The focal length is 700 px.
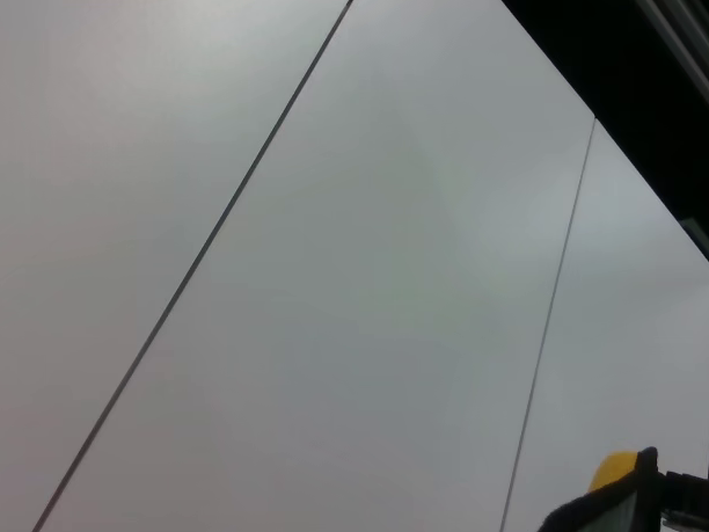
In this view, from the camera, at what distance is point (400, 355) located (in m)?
0.652

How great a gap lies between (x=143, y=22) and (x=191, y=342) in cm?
26.0

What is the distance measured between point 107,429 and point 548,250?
56.2cm

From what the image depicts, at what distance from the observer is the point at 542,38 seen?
7.887 ft

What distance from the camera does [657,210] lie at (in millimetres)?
1062

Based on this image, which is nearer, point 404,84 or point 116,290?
point 116,290

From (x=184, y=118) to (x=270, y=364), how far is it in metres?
0.210

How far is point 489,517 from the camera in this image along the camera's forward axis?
67.1 centimetres

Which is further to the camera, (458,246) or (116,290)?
(458,246)

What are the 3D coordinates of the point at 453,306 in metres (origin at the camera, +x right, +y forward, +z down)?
(0.100, 0.715, 0.041)

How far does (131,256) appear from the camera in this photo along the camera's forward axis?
20.19 inches

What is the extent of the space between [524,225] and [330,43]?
309mm

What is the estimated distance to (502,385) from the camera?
731 millimetres

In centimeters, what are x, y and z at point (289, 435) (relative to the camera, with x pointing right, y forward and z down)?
(-5.2, 55.6, 13.4)

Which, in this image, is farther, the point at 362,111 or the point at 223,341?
the point at 362,111

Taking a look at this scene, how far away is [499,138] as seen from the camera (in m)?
0.844

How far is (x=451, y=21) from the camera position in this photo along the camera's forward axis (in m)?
0.844

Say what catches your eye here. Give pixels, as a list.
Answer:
- towel [619,469]
